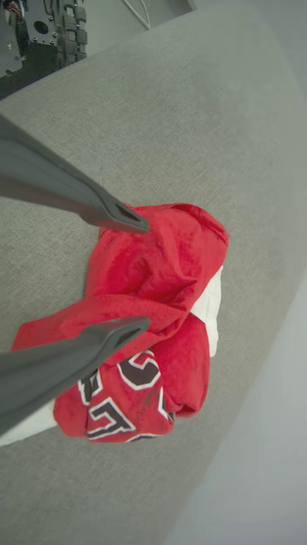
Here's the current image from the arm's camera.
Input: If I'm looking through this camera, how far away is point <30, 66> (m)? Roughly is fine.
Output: approximately 0.19 m
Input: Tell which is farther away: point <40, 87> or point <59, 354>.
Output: point <40, 87>
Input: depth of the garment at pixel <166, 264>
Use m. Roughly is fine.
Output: approximately 0.17 m
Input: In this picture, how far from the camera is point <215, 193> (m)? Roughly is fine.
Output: approximately 0.28 m
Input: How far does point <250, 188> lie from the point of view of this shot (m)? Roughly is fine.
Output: approximately 0.31 m
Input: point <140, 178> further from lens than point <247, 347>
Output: no
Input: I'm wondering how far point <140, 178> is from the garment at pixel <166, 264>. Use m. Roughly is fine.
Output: approximately 0.11 m
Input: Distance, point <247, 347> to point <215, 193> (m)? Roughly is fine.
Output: approximately 0.24 m
